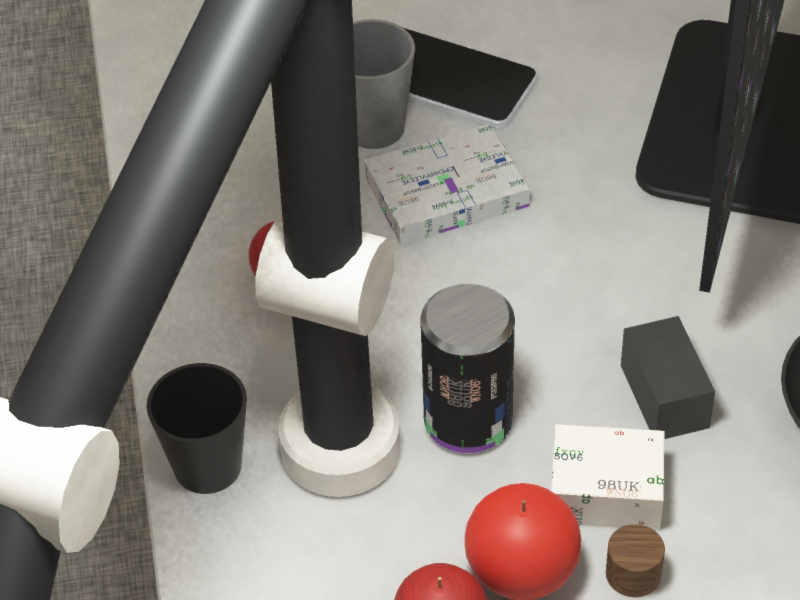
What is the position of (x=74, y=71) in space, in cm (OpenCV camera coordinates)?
(-44.4, -31.2, 269.2)

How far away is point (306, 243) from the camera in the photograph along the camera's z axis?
1.255 m

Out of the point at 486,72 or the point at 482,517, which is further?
the point at 486,72

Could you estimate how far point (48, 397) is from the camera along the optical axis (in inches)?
40.14

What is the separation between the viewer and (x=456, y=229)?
160.2cm

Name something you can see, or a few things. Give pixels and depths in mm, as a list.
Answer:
- phone (468, 81): 1705 mm
- cup (196, 415): 1446 mm

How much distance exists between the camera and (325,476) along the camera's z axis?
1409mm

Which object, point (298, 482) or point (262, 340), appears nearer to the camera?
point (298, 482)

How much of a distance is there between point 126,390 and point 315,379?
3.285 feet

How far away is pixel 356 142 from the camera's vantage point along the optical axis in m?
1.215

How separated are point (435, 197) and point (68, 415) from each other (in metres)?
0.626

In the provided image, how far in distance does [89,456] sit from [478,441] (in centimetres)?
47.4

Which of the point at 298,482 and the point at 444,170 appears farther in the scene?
the point at 444,170

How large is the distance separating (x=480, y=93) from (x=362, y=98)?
0.130 meters

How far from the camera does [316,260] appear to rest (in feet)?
4.150

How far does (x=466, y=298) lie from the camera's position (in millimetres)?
1391

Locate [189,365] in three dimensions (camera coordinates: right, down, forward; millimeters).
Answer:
(-151, 47, 1417)

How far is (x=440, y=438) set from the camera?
4.744 feet
